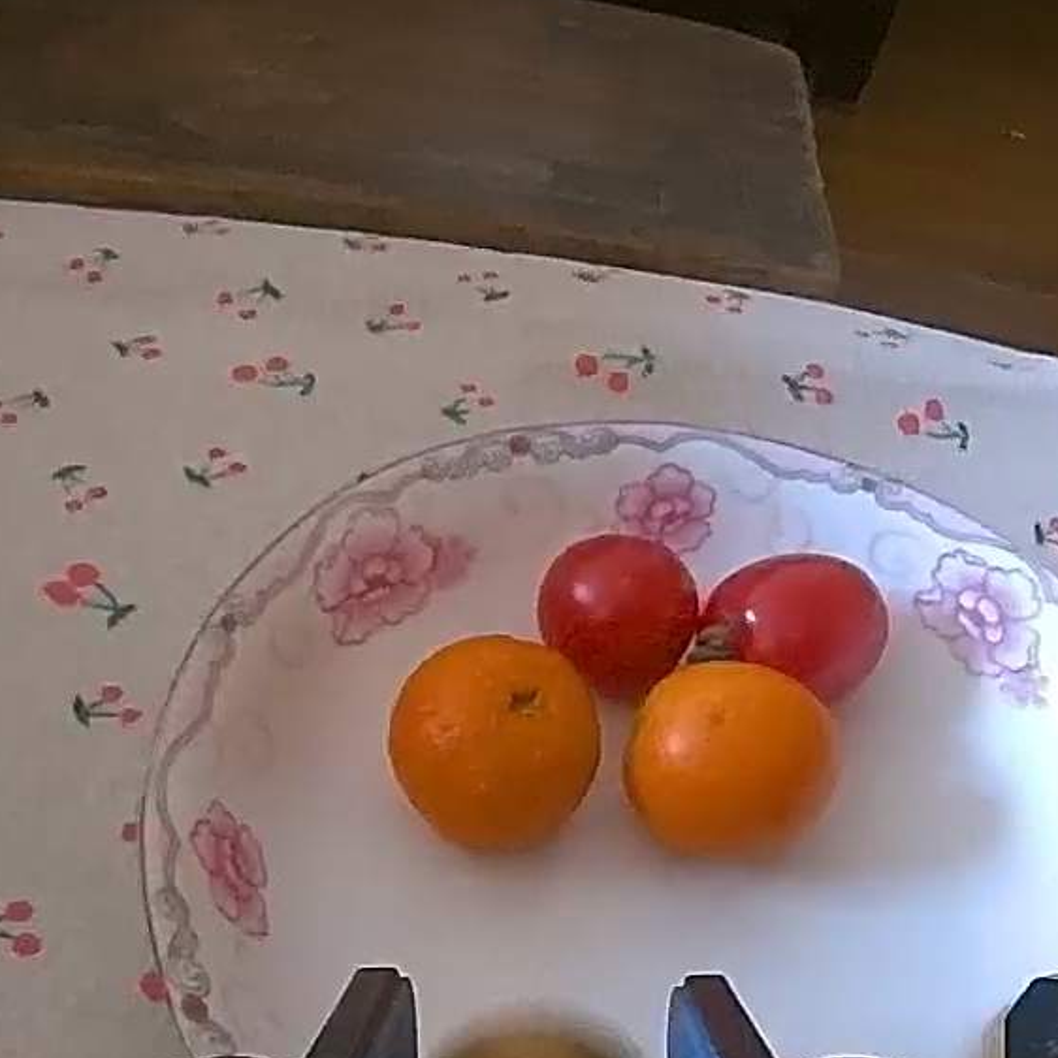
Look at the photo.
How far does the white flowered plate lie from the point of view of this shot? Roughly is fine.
25 cm
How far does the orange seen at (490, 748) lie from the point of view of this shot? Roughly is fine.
22 cm
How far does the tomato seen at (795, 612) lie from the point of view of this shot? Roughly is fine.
24 cm
